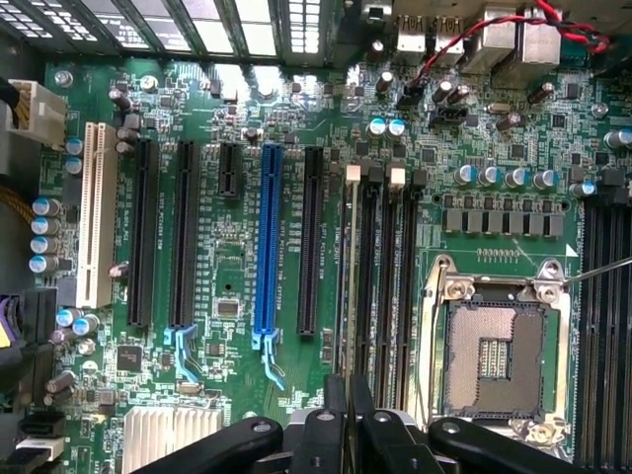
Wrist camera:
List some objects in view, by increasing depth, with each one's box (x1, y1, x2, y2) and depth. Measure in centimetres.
white plastic connector: [6, 79, 67, 149], 17.5 cm
white plastic connector: [389, 167, 406, 191], 17.7 cm
white plastic connector: [346, 165, 361, 184], 17.8 cm
white expansion slot: [76, 122, 118, 308], 17.9 cm
black expansion slot: [127, 138, 159, 328], 18.4 cm
black memory slot: [356, 184, 379, 374], 18.5 cm
silver heat sink: [122, 407, 222, 474], 18.6 cm
blue expansion slot: [252, 144, 284, 390], 18.6 cm
white plastic connector: [16, 436, 64, 462], 18.6 cm
black expansion slot: [217, 143, 242, 198], 18.7 cm
black expansion slot: [169, 140, 200, 329], 18.8 cm
black expansion slot: [297, 146, 324, 338], 19.0 cm
green motherboard: [45, 59, 625, 474], 19.4 cm
black memory slot: [373, 191, 399, 407], 19.5 cm
black memory slot: [394, 187, 422, 410], 19.5 cm
black expansion slot: [575, 198, 632, 472], 19.7 cm

